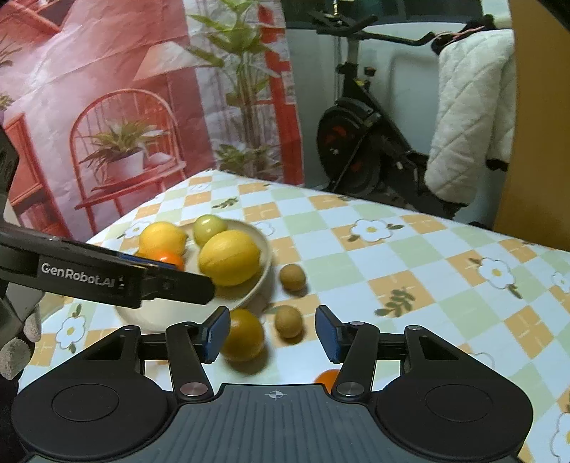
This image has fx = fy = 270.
Operator: Which of the two, point (455,88) or point (239,222), is further from the camera?
Robot: point (455,88)
Operator: I'd like the distance from the camera to point (397,192). Answer in centimetres.
Robot: about 104 cm
Operator: How far off is point (437,229) from whoever took this picture, in centimetres?
Robot: about 32 cm
